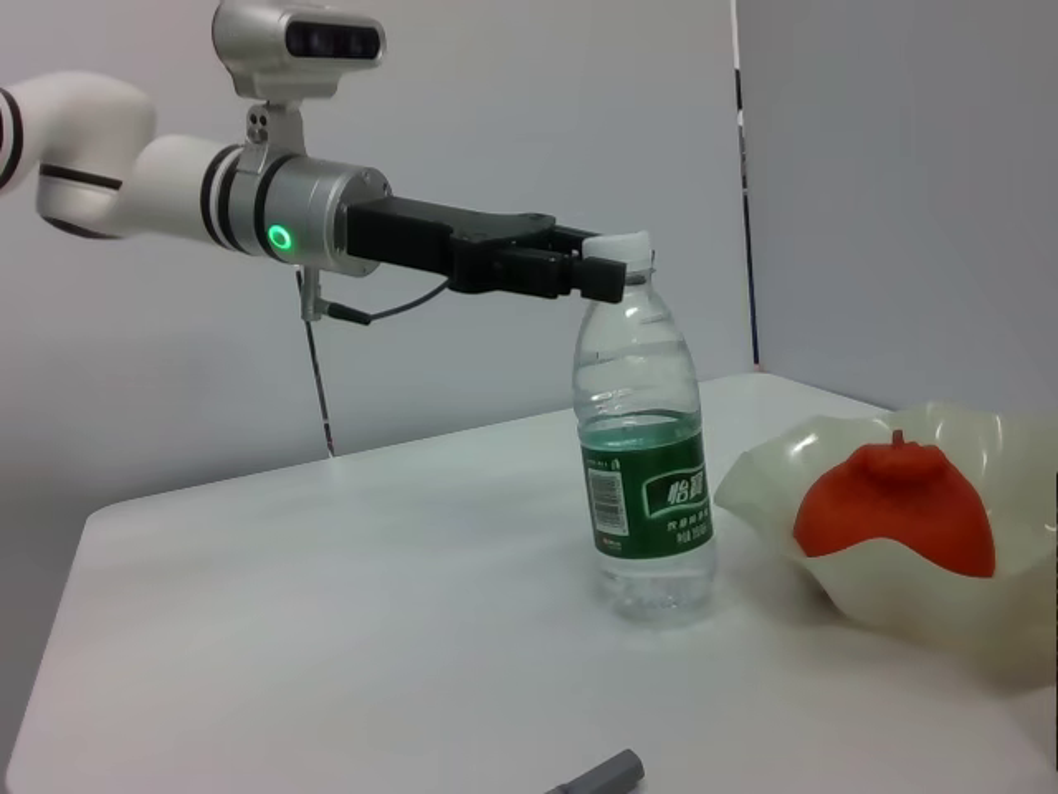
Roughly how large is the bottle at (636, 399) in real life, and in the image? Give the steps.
Actual size ≈ 18.6 cm
Opposite edges: (619, 235), (661, 621)
Size in pixels = √((661 − 619)² + (621 − 235)²) = 388 px
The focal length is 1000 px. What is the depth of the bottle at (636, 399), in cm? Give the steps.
Distance = focal length × actual size ÷ size in pixels = 1000 × 18.6 ÷ 388 = 47.9 cm
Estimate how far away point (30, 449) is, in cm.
79.1
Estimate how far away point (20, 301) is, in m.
0.770
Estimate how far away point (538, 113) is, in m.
0.845
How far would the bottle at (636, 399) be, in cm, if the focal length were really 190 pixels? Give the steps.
Distance = focal length × actual size ÷ size in pixels = 190 × 18.6 ÷ 388 = 9.1 cm
